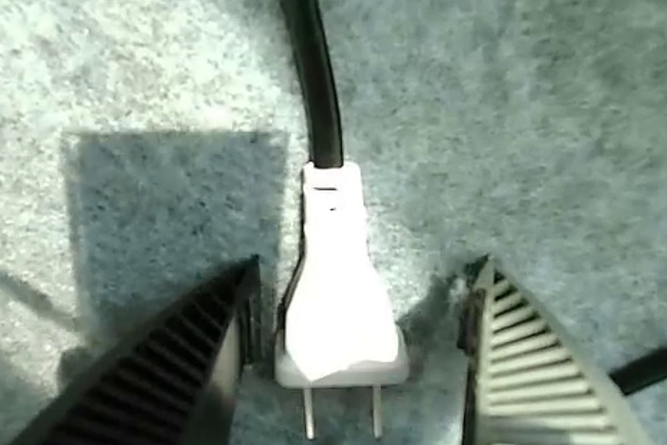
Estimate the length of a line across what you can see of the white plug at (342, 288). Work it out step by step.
Real size ≈ 4.0 cm
Endpoints: (342, 168), (342, 387)
Size in the image = 387 - 168 = 219 px
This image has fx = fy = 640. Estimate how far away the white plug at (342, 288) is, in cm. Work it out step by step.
Distance = focal length · real size / size in the image = 640 · 4.0 / 219 = 11.7 cm
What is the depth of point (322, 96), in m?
0.10
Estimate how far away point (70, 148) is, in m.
0.11
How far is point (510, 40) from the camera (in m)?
0.10
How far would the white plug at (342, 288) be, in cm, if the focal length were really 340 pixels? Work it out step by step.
Distance = focal length · real size / size in the image = 340 · 4.0 / 219 = 6.2 cm
